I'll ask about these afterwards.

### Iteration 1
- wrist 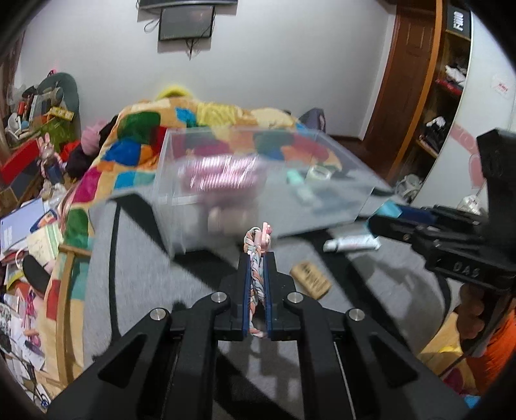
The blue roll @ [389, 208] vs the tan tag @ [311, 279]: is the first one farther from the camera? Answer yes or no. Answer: No.
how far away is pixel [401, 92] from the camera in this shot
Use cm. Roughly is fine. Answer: About 144 centimetres.
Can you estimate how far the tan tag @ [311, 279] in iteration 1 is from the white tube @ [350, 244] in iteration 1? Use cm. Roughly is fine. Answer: About 7 centimetres.

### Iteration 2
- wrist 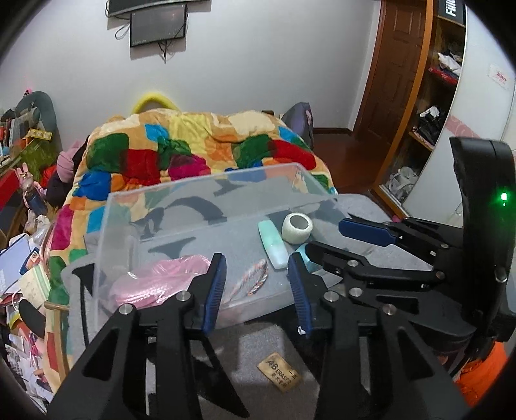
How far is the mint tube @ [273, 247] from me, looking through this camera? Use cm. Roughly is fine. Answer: About 23 centimetres.
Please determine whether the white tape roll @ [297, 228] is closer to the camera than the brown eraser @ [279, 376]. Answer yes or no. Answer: No.
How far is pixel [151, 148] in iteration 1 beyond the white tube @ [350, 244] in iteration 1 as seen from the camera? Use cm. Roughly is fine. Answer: About 35 centimetres.
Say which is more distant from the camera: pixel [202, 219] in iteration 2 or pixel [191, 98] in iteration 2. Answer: Pixel [191, 98] in iteration 2.
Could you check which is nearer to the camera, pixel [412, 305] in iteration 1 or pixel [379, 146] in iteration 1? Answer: Pixel [412, 305] in iteration 1.
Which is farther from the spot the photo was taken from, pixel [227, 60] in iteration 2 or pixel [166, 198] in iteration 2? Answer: Pixel [227, 60] in iteration 2.
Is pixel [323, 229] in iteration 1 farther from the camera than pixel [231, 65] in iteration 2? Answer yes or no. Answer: No.
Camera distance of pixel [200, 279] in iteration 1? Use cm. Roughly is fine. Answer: About 17 centimetres.
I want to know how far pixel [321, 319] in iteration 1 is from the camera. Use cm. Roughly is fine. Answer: About 6 centimetres.
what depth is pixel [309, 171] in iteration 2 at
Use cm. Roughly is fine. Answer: About 64 centimetres.
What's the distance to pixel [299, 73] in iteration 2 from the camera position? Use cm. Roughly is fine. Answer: About 150 centimetres.
